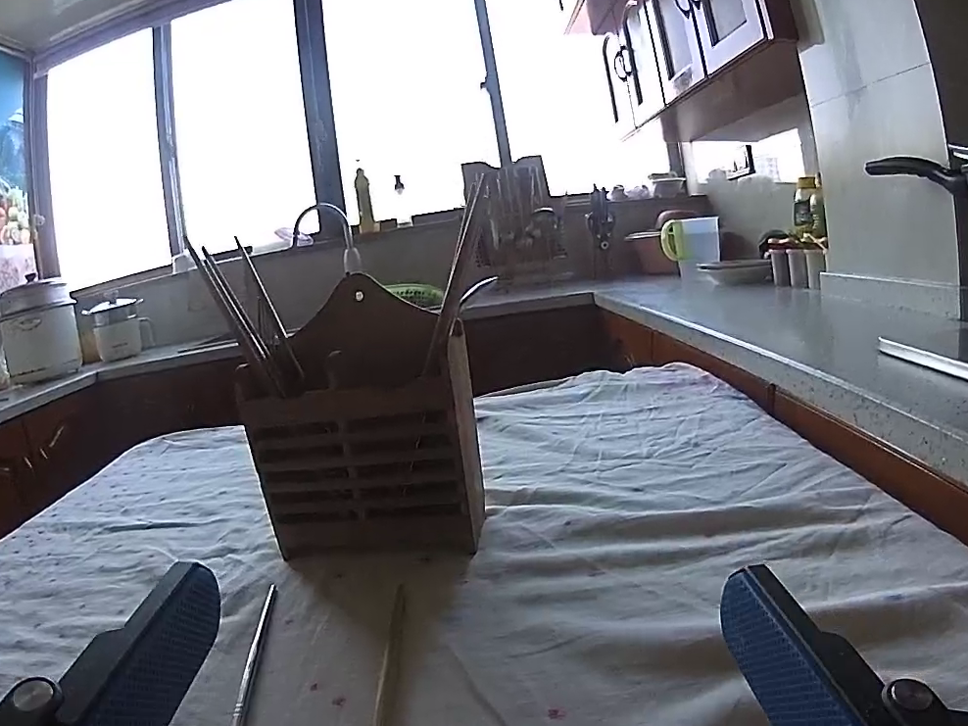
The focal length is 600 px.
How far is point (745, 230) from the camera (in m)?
1.667
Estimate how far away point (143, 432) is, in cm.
154.7
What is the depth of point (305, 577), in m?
0.370
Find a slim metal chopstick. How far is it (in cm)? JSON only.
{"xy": [255, 653], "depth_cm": 28.4}
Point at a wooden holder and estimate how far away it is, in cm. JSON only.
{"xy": [368, 459], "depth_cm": 37.4}
